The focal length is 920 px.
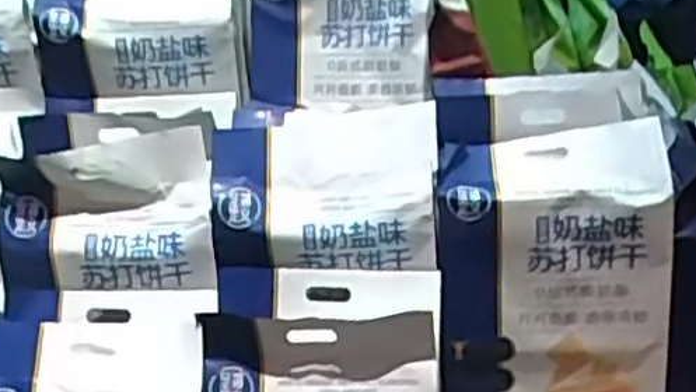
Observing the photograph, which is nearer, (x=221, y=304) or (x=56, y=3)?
(x=221, y=304)

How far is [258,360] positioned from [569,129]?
0.38 m

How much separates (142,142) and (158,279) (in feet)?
0.44

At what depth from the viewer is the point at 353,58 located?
3.656 ft

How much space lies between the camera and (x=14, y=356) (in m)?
0.84

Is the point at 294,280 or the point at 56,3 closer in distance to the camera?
the point at 294,280

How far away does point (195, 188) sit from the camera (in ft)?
2.94

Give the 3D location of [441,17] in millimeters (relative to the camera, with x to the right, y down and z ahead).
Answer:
(106, -203, 1034)

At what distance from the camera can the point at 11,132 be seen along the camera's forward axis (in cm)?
96.2

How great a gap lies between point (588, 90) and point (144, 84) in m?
0.48

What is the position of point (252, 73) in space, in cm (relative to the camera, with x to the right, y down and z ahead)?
(-11.3, -14.5, 108.0)

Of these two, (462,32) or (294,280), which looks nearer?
(294,280)

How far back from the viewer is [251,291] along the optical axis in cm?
89.2

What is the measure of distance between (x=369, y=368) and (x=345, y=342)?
0.110 ft

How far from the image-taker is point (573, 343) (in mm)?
909

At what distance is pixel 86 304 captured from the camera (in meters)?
0.89

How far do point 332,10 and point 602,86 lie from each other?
1.175ft

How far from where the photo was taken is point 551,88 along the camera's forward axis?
96.4 centimetres

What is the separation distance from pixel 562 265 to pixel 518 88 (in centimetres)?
20.2

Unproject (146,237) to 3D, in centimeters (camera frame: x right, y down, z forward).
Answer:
(-19.5, 4.0, 88.6)

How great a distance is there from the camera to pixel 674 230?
0.87m
